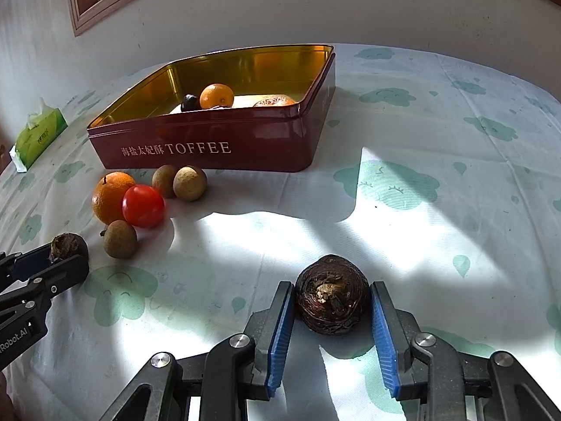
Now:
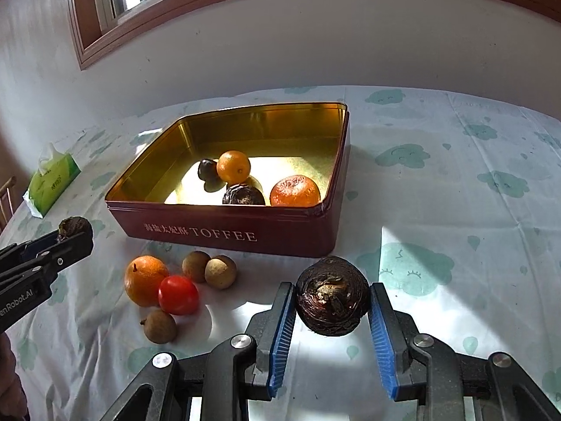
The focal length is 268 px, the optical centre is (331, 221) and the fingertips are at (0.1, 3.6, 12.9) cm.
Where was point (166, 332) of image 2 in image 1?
[125, 242]
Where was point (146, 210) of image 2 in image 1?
[124, 131]
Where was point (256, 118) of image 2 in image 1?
[245, 65]
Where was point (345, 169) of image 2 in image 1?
[327, 100]
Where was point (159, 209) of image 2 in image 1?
[137, 128]
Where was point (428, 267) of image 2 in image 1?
[411, 185]
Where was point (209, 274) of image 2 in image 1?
[178, 182]
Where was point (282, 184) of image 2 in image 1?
[261, 102]
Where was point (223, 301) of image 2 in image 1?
[189, 213]
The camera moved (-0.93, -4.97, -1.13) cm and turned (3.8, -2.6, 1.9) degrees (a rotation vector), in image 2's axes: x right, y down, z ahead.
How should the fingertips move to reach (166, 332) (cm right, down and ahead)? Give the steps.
Match in image 1: (125, 242)
Lens distortion: too large to triangulate
Depth by eye ≈ 14.6 cm
Right of the camera ≈ -11.3 cm
Down from the camera ≈ 7.6 cm
Offset = (right, down, depth) − fingertips = (-11.3, 7.6, 14.6) − (0.1, 3.6, 12.9) = (-11.4, 4.0, 1.7) cm
Between the fingers? no
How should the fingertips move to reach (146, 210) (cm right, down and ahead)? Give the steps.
Match in image 1: (124, 131)
Lens distortion: too large to triangulate
Depth by eye ≈ 19.0 cm
Right of the camera ≈ -15.9 cm
Down from the camera ≈ -0.9 cm
Offset = (right, down, depth) − fingertips = (-15.9, -0.9, 19.0) − (0.1, 3.6, 12.9) = (-16.0, -4.5, 6.1) cm
Between the fingers? no
